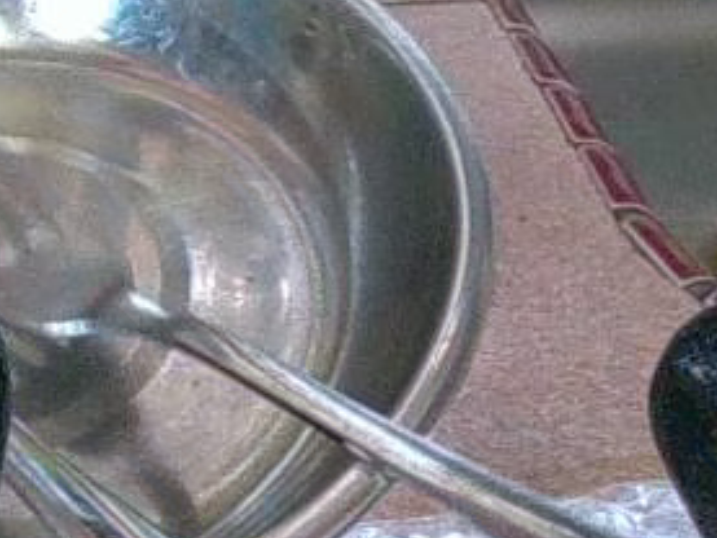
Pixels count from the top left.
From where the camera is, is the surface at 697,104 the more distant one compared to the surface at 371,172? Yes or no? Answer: Yes.
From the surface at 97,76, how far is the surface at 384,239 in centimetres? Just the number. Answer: 7.2
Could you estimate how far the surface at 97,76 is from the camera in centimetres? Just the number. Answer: 20.8
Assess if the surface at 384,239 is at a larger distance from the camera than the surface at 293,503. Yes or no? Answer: Yes.
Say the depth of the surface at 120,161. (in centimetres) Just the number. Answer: 19.8
